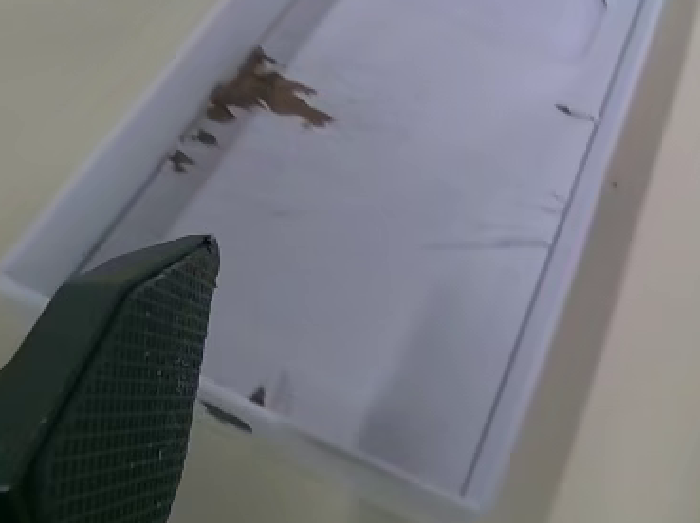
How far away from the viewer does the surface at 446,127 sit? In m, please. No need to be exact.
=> Approximately 0.20 metres
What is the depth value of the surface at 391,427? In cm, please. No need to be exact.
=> Approximately 16 centimetres
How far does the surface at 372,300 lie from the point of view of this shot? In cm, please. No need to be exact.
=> Approximately 17 centimetres
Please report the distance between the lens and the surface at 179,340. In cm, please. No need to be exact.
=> Approximately 9 centimetres
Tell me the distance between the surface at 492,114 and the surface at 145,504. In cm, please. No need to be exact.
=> Approximately 15 centimetres
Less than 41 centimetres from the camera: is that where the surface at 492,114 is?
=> Yes
